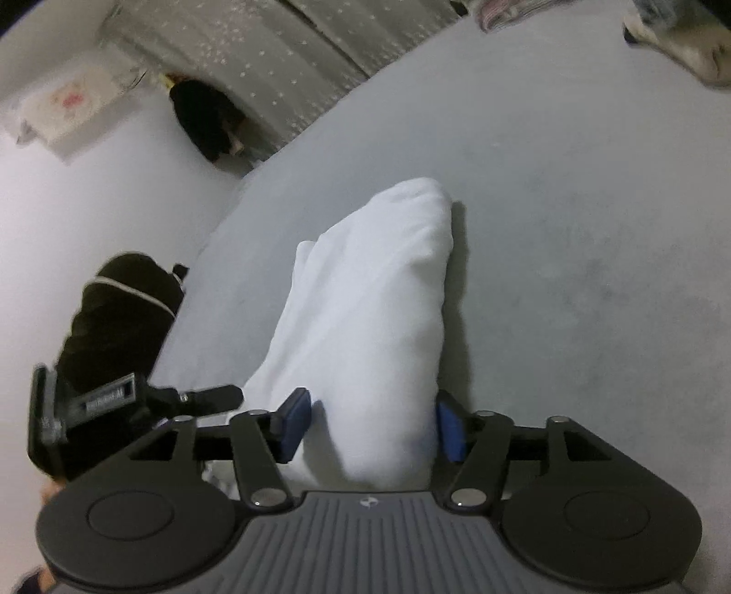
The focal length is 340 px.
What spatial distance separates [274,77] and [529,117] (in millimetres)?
2450

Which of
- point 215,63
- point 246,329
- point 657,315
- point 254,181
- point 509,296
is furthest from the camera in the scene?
point 215,63

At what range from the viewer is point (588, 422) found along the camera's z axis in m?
0.104

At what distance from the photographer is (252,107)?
2.148 metres

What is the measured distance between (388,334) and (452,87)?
0.463 meters

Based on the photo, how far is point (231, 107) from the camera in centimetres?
211.9

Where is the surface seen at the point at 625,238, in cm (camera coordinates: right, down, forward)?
(12.4, -3.8, 12.8)

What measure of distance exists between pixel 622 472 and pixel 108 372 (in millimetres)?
1033

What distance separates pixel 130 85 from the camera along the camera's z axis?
173.7 cm

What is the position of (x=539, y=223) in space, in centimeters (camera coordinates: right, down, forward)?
(9.9, -5.5, 17.6)

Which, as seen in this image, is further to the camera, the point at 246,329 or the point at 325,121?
the point at 325,121

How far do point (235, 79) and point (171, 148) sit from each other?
70.8 cm

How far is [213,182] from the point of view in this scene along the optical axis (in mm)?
2275

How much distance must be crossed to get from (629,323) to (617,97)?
0.699 ft

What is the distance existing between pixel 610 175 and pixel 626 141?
39mm

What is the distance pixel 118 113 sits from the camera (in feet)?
5.489

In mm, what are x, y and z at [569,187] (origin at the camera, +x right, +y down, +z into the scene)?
(123, -80, 173)

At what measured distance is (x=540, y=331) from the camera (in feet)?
0.464

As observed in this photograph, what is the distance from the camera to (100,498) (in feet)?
0.141

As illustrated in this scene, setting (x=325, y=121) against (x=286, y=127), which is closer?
(x=325, y=121)

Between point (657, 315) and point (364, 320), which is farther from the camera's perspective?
point (364, 320)

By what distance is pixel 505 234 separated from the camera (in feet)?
0.625

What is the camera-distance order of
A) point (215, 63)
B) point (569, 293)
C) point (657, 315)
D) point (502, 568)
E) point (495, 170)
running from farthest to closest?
point (215, 63)
point (495, 170)
point (569, 293)
point (657, 315)
point (502, 568)
